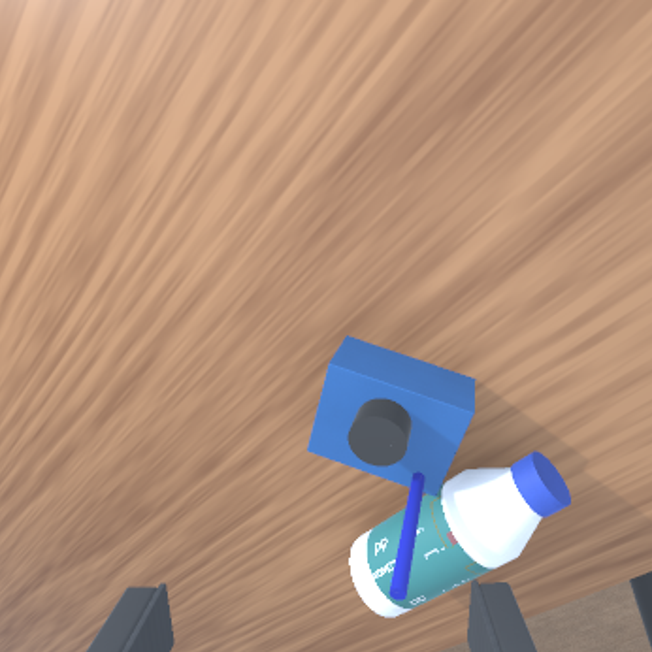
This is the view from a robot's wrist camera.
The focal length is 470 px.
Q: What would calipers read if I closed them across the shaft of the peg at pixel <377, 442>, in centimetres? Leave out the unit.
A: 2.8
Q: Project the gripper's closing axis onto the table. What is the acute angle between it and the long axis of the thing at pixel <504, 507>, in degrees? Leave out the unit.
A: 47
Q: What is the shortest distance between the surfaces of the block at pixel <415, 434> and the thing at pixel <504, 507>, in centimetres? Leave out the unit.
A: 0.5
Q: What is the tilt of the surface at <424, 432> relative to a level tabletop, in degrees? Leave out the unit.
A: 0
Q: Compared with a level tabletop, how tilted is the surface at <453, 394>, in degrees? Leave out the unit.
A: 89
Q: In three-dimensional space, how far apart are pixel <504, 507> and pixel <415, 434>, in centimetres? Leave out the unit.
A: 5.7
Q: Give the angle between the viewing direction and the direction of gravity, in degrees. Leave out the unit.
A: 28
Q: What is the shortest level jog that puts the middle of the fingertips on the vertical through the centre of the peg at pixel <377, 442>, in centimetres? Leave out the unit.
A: 2.2
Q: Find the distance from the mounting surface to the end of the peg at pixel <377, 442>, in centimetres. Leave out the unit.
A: 1.6
